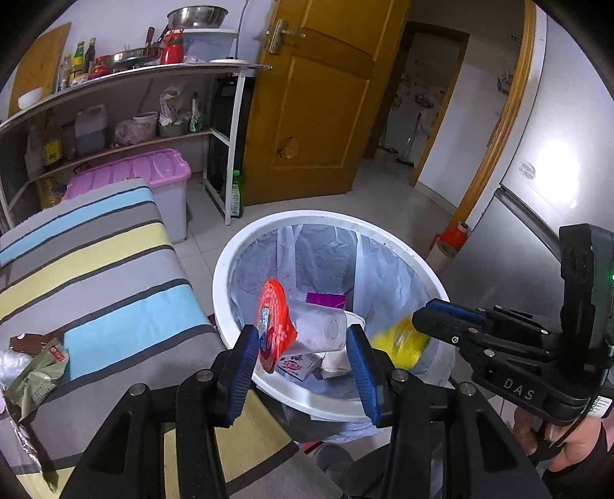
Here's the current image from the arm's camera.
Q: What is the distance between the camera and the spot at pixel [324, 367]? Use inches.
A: Somewhere near 10.6 inches.
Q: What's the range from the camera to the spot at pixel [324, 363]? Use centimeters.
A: Approximately 26.8 centimeters.
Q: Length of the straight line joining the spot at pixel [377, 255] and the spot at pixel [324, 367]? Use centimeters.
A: Best guess: 16.0 centimeters.
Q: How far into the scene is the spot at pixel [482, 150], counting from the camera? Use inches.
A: Depth: 59.4 inches.
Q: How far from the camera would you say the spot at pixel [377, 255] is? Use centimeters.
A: Somewhere near 30.6 centimeters.
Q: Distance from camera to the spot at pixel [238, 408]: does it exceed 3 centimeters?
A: Yes
